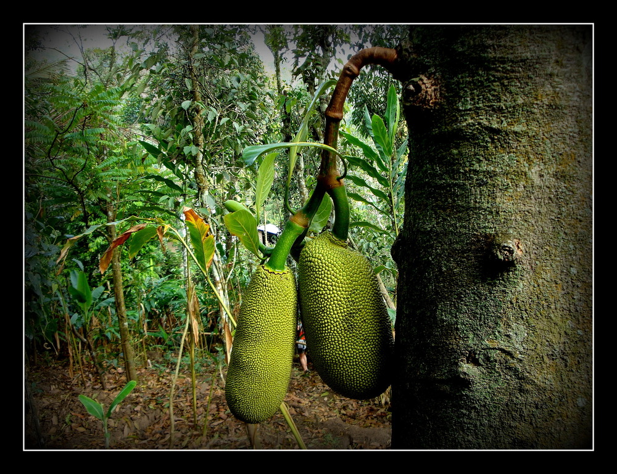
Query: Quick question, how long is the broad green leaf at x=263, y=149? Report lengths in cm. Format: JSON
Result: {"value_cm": 17.3}
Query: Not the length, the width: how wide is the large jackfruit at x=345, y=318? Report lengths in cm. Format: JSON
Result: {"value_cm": 16.4}
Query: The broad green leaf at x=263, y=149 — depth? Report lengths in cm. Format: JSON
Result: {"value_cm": 80.7}
